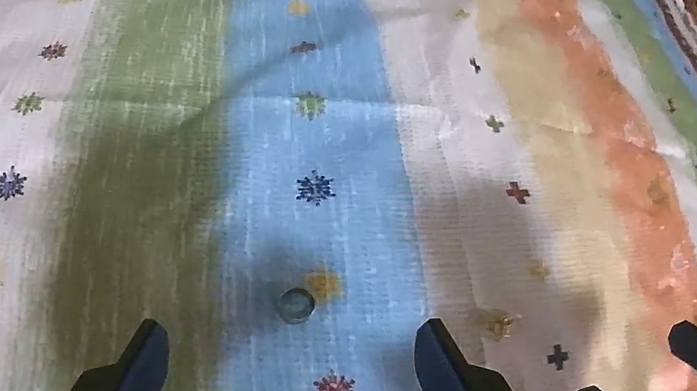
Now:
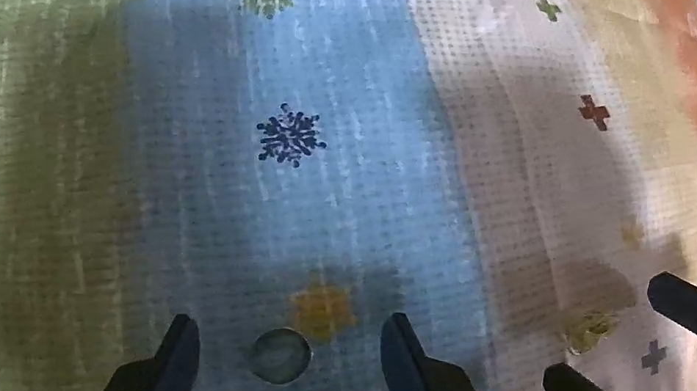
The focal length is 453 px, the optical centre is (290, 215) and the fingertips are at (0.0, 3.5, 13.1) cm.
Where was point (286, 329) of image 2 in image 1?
[302, 290]
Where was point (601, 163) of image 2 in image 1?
[515, 224]
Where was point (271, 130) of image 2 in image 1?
[305, 184]
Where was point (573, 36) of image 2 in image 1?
[510, 142]
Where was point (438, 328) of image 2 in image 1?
[393, 306]
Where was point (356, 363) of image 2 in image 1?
[341, 319]
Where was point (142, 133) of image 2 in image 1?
[231, 174]
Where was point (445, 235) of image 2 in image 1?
[400, 252]
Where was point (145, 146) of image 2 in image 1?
[232, 181]
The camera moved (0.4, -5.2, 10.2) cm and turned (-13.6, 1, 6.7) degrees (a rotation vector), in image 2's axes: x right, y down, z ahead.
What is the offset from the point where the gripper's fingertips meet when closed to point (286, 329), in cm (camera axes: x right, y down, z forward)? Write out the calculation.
In image 1: (302, 290)
Lens distortion: small
Without the rotation = (302, 290) rotated by (13.6, -1, -6.7) degrees = (296, 181)
Shift in y = 181 - 329 = -148 px
Pixels from centre = 181 - 215 = -34 px
Depth = (focal length * move down - pixels from centre * move ahead) / shift = (453 * (-5.2) - (-34) * 10.2) / (-148) = (-2355.6 - (-346.8)) / (-148) = -2008.8 / (-148) = 13.6 cm
Right of the camera = (x - centre x) * depth / focal length = (286 - 290) * 13.6 / 453 = -0.1 cm
Down from the camera = (y - centre y) * depth / focal length = (329 - 215) * 13.6 / 453 = 3.4 cm
Offset = (right, down, depth) - fingertips = (-0.1, 3.4, 13.6) - (0.0, 3.5, 13.1) = (-0.1, -0.1, 0.5) cm
Between the fingers? maybe
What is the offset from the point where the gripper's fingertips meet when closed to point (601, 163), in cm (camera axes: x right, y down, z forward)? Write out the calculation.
In image 1: (515, 224)
Lens distortion: too large to triangulate
Estimated depth ~ 16.3 cm
Right of the camera ~ 13.6 cm
Down from the camera ~ -2.3 cm
Offset = (right, down, depth) - fingertips = (13.6, -2.3, 16.3) - (0.0, 3.5, 13.1) = (13.6, -5.8, 3.2) cm
Between the fingers? no
